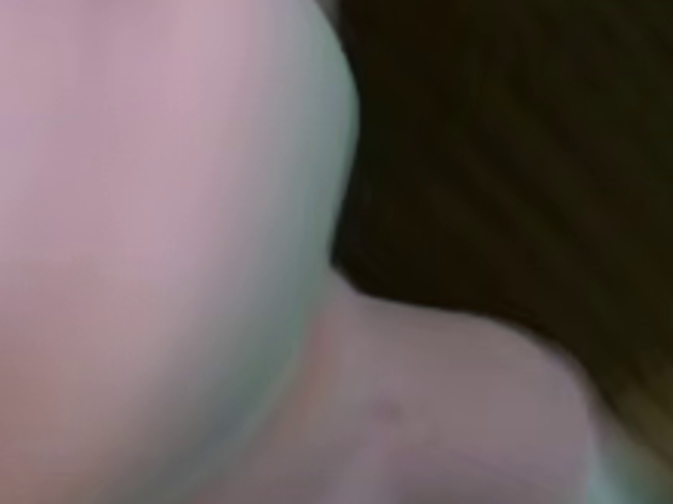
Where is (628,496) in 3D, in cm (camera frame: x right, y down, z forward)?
(3.2, 2.7, 11.8)

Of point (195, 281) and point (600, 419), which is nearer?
point (195, 281)

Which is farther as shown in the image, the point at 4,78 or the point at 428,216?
the point at 428,216

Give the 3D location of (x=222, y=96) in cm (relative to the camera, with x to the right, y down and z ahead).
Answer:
(-0.8, -1.1, 6.9)

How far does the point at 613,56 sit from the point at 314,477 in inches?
1.91

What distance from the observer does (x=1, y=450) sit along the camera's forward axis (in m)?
0.070

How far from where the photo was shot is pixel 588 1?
95 millimetres

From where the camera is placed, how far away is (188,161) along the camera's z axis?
0.225ft

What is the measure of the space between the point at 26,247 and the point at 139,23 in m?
0.018

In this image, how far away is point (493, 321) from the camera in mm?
107

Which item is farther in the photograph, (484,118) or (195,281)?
(484,118)

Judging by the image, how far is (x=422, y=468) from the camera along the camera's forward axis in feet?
0.280

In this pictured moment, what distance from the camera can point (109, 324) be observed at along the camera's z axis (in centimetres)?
6.9

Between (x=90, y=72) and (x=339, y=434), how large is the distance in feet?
0.114

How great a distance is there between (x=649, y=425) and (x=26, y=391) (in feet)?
0.235

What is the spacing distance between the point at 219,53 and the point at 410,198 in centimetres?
3.7

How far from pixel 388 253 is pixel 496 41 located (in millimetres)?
23

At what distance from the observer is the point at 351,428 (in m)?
0.082

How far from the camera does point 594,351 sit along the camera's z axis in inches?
4.33

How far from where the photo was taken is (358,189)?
101mm

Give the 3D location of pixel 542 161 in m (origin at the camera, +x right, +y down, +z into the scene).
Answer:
(0.020, -0.009, 0.101)
